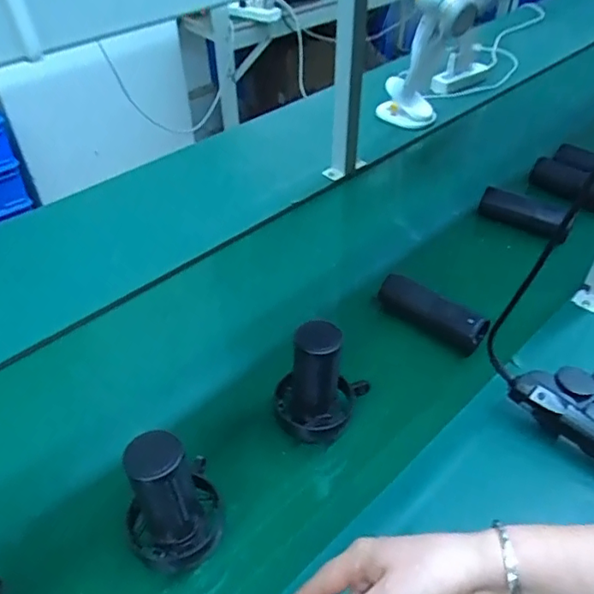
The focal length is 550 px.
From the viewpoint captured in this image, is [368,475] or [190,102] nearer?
[368,475]

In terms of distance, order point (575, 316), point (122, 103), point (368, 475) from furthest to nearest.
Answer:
1. point (122, 103)
2. point (575, 316)
3. point (368, 475)

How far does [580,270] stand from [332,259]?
1.820ft

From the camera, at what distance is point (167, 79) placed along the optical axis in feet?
5.86

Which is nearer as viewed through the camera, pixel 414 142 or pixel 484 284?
pixel 484 284

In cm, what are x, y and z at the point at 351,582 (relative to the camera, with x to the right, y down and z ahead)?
(3.8, 19.9, 38.2)

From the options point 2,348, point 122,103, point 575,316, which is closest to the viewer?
point 575,316

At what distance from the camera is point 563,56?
5.149 feet

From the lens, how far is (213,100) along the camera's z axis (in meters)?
2.01

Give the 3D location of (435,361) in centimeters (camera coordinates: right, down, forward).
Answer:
(19.8, 9.2, 78.4)

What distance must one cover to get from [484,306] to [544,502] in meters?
0.46

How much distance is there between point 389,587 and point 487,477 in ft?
1.26

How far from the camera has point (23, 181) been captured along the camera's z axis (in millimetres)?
1662

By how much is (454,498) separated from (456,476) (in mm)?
27

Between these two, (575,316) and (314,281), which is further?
(314,281)

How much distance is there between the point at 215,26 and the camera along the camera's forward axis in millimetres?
1712

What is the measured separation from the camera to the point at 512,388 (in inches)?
26.47

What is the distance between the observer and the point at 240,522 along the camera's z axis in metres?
0.62

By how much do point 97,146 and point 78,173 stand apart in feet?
0.36

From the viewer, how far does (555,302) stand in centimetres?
122.2

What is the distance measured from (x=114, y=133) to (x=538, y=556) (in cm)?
170.0

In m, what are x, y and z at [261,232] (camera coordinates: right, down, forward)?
(-0.063, -0.115, 0.974)

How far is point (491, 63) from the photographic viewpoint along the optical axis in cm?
138.2
